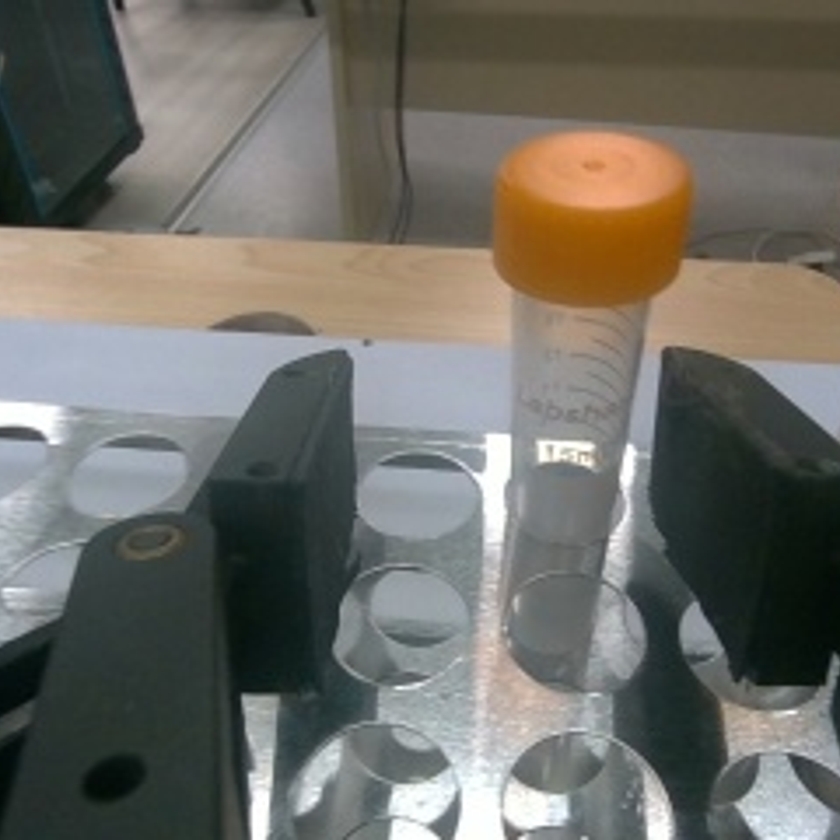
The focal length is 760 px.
How wide is the orange cap at (593, 197) from the gripper's point of view (centimetres)? Tell me briefly. -> Roughly 2.0 cm.
